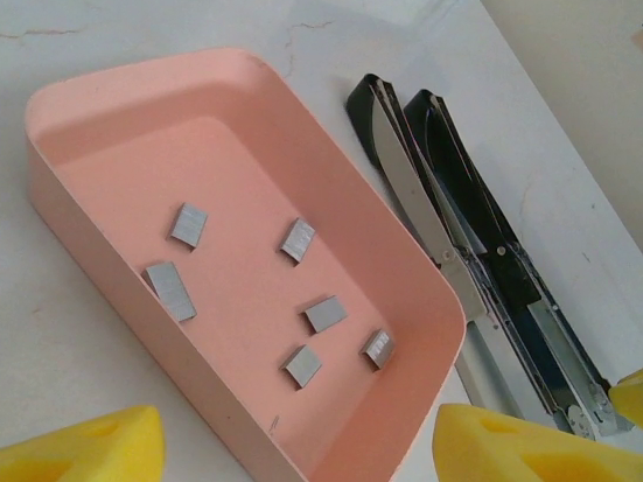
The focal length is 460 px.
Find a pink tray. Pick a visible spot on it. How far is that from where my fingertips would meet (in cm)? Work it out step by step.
Where the fingertips would meet: at (298, 428), depth ≈ 9.4 cm
Pink tray: at (205, 130), depth ≈ 24.3 cm
Ahead = object depth − fingertip depth = 24.3 − 9.4 = 14.9 cm
Right of the fingertips ≈ -4.7 cm
Down from the fingertips ≈ -10.2 cm
Straight-line distance = √(ahead² + right² + down²) = √(14.9² + (-4.7)² + (-10.2)²) = 18.7 cm
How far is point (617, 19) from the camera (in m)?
0.614
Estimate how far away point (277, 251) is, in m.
0.233
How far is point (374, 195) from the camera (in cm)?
22.8
